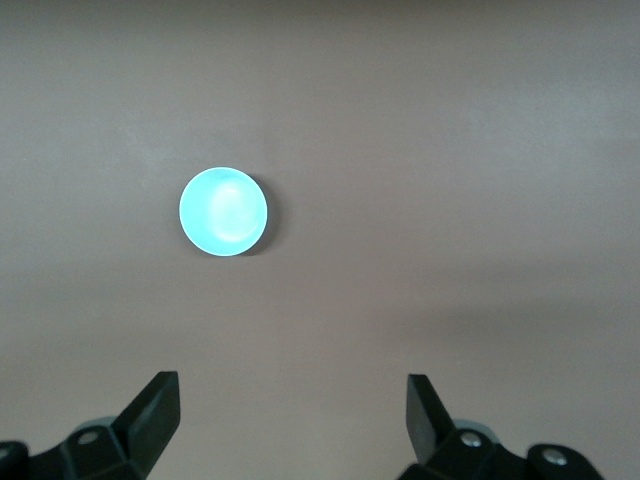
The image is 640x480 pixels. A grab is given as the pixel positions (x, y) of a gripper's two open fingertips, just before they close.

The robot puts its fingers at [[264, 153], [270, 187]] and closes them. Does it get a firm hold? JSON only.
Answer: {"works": false, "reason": "finger_hits_object"}

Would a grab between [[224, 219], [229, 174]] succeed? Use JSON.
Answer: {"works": false, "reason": "too_narrow"}

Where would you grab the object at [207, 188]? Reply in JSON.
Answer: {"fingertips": [[217, 162], [225, 196]]}

